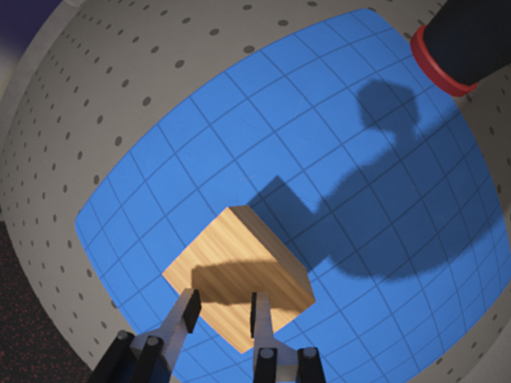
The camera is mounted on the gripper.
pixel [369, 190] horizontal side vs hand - Right.
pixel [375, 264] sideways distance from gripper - 4 inches right.
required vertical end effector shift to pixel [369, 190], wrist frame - 2 inches up.
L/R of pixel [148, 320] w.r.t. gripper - Left.
